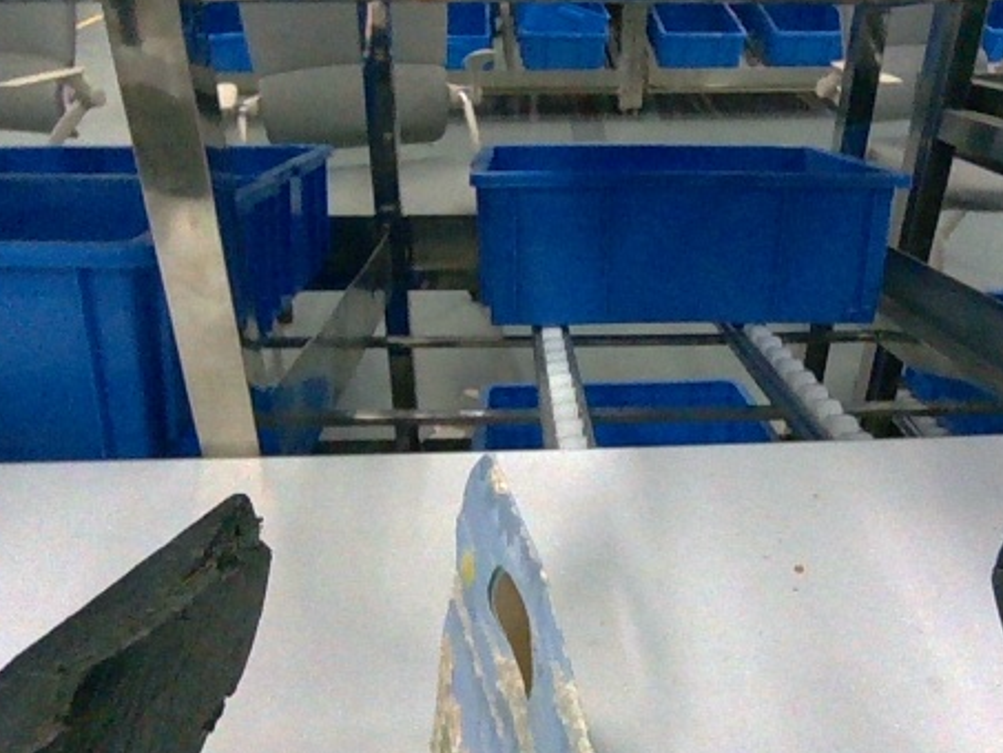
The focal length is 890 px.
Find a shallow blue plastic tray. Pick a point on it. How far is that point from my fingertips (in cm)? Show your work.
Where the fingertips would meet: pixel (630, 527), depth ≈ 10.1 cm
Shallow blue plastic tray: pixel (605, 240), depth ≈ 94.6 cm
Ahead = object depth − fingertip depth = 94.6 − 10.1 = 84.5 cm
Right of the fingertips ≈ 4.8 cm
Down from the fingertips ≈ -11.5 cm
Distance = √(ahead² + right² + down²) = √(84.5² + 4.8² + (-11.5)²) = 85.4 cm
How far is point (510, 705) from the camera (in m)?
0.275
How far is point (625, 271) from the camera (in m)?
0.959
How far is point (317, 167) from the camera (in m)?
1.091
